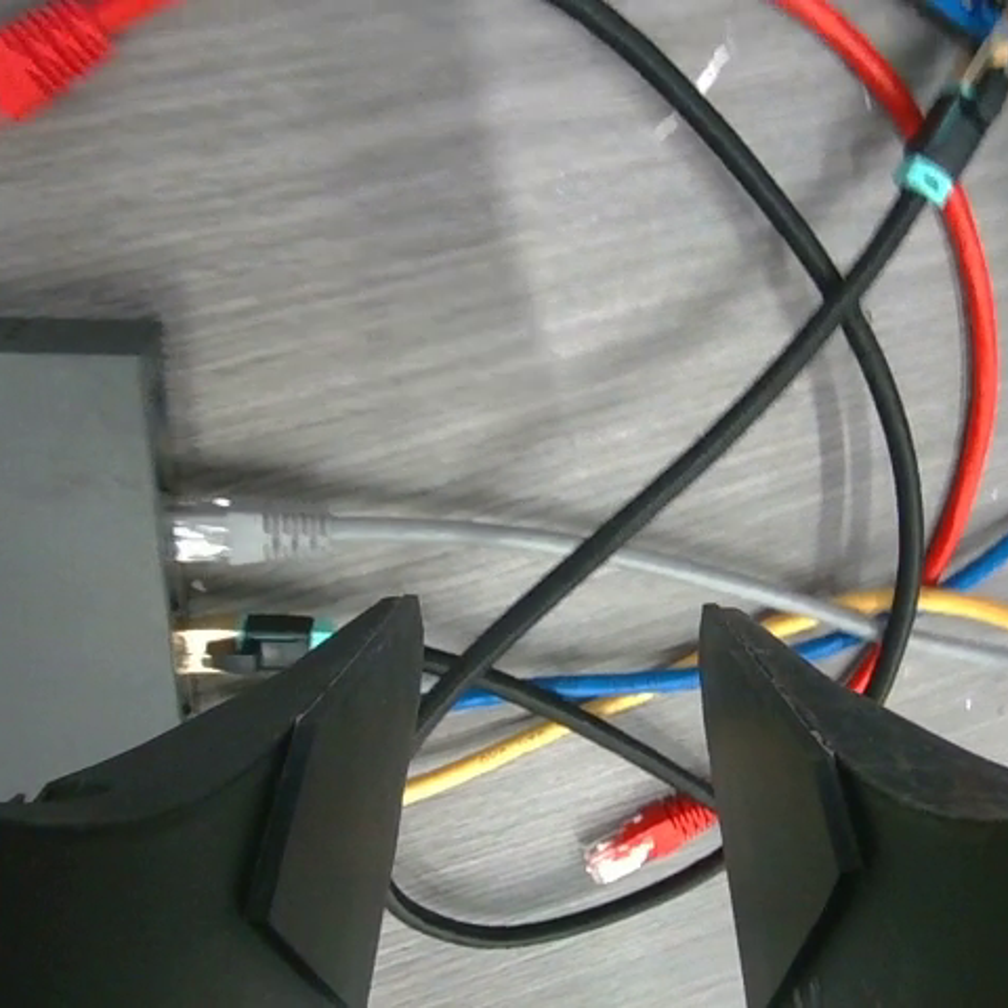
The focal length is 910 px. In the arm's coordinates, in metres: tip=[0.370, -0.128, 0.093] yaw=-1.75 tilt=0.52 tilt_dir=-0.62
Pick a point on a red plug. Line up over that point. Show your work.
Red plug: pixel (675, 820)
Going straight down, the gripper lands at: (479, 454)
Error right in the picture ≈ 0.056 m
Error up in the picture ≈ -0.124 m
Picture right, in the arm's axes = (cos(yaw), sin(yaw)) = (cos(-1.75), sin(-1.75)) = (-0.178, -0.984)
Picture up, in the arm's axes = (-sin(yaw), cos(yaw)) = (0.984, -0.178)
Move = error right × picture right + error up × picture up = 0.056 × (-0.178, -0.984) + (-0.124) × (0.984, -0.178) = (-0.132, -0.033) m
Goal = tip + move = (0.370, -0.128) + (-0.132, -0.033) = (0.238, -0.161) m
Distance to move = √((-0.132)² + (-0.033)²) = 0.136 m
Lined up before moving (within 0.02 m)? 0.136 ≥ 0.02, so no
